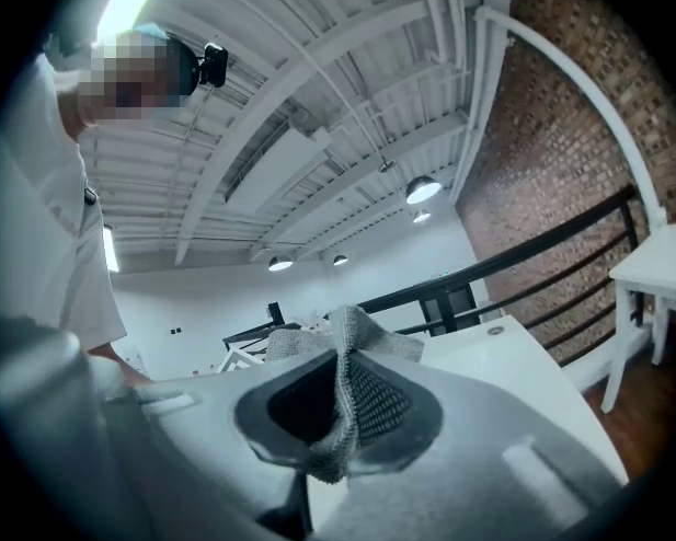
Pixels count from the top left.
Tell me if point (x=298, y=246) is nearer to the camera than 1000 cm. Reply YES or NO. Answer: YES
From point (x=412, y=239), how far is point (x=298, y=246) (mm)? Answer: 3854 mm
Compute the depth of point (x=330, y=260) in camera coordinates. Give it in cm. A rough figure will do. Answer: 618 cm
